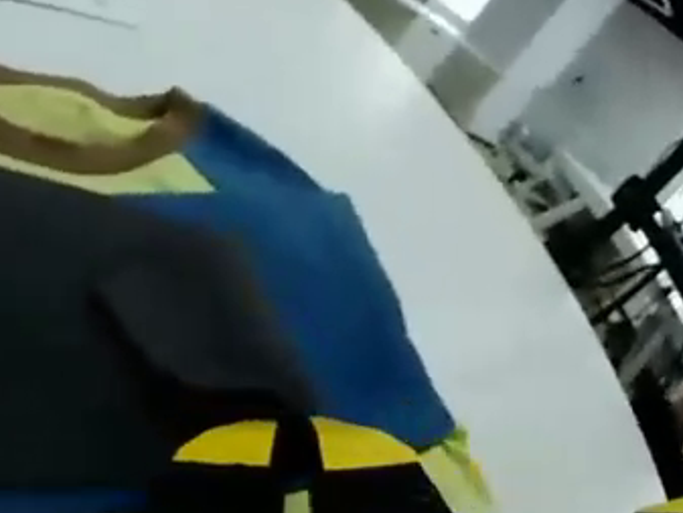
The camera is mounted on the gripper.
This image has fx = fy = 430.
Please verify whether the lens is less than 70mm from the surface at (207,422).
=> Nope
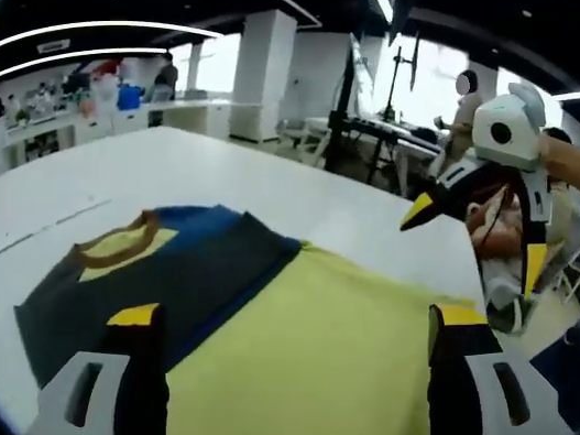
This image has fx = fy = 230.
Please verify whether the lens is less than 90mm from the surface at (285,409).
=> Nope
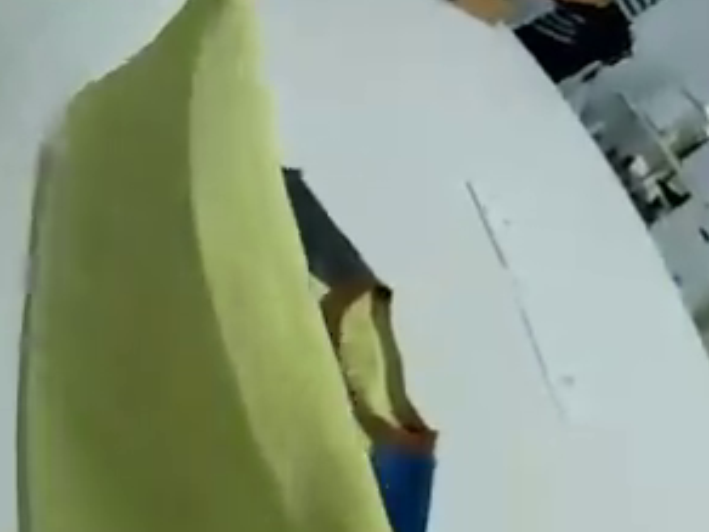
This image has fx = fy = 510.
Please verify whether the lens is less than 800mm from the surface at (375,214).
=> Yep
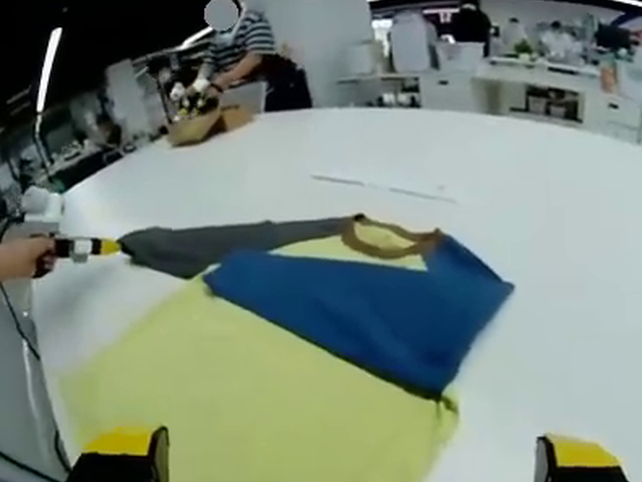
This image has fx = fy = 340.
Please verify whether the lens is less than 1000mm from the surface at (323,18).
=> Nope
